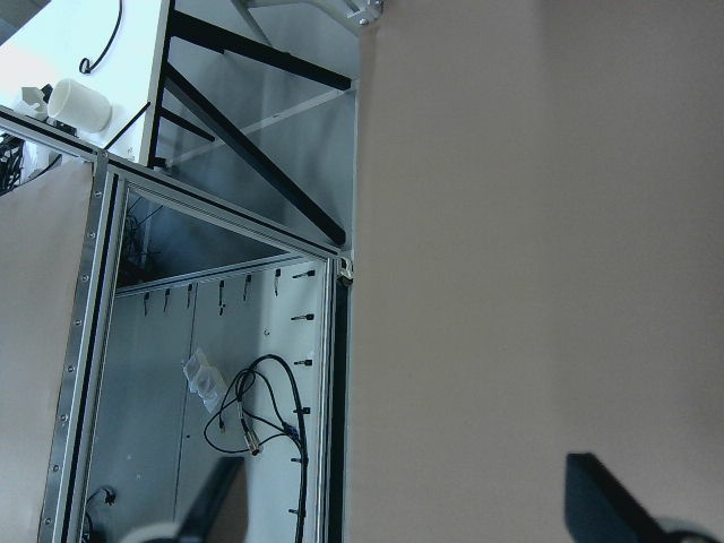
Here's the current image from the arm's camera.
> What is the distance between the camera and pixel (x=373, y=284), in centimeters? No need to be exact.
55
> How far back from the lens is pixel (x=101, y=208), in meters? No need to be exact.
0.83
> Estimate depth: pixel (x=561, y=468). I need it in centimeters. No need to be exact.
41
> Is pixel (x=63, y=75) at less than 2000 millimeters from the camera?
Yes.
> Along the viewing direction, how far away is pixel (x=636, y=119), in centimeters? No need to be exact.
43
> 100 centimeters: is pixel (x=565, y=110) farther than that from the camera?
No.
